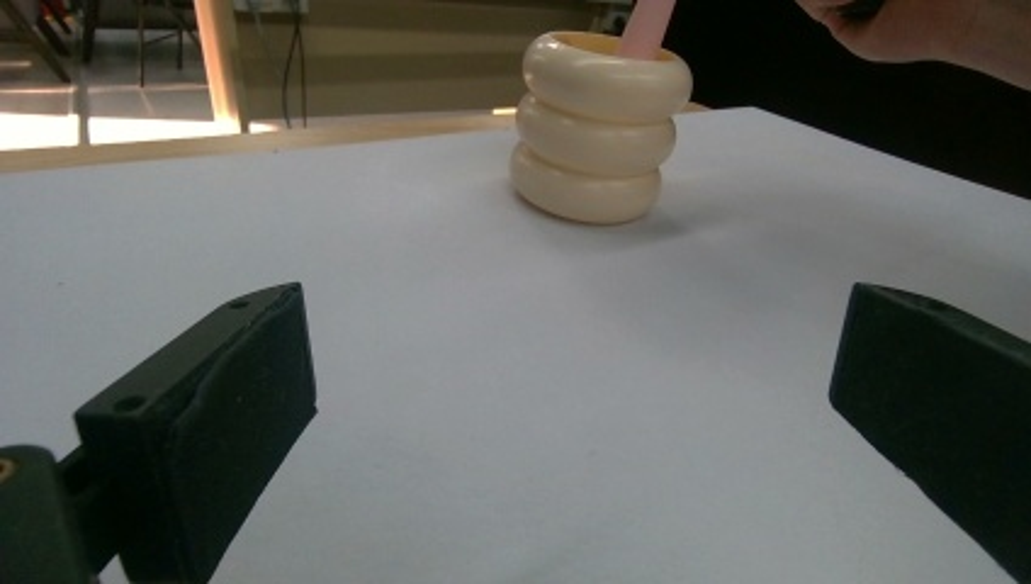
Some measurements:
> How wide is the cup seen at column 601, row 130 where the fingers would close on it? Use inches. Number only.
3.9
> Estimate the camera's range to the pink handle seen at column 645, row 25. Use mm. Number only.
303
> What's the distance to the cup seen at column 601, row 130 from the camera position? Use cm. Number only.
29.9
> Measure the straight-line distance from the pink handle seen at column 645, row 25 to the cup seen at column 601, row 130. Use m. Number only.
0.068
